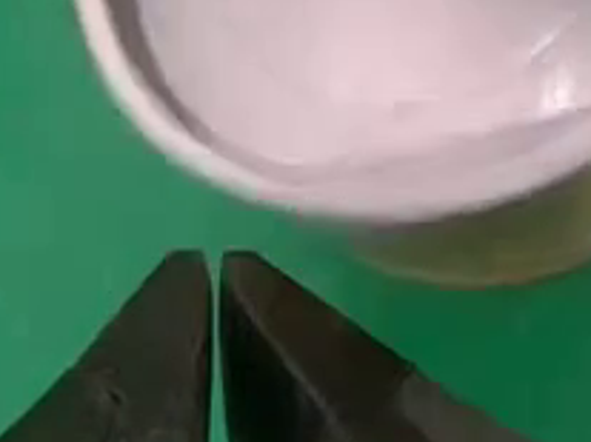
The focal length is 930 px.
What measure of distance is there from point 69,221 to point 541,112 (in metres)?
0.090

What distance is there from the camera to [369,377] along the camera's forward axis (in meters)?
0.076

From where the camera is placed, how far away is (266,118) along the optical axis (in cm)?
8.7

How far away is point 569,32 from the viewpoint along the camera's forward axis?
0.081 m

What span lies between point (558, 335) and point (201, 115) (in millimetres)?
62

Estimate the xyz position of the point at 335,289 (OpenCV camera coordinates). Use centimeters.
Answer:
(0.5, 0.9, 13.6)

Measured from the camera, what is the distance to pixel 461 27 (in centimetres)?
8.4

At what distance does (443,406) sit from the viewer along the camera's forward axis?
0.238ft

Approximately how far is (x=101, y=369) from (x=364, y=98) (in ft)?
0.109

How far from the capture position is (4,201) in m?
0.154

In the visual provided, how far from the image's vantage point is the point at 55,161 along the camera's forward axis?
152 millimetres

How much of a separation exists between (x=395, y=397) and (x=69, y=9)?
0.357 feet

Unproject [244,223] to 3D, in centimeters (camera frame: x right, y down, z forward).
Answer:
(-0.8, 0.0, 14.2)

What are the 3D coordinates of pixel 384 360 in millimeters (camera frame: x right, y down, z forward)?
(7, 11, 80)

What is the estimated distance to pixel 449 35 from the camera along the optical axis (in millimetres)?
84

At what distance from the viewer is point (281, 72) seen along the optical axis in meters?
0.088
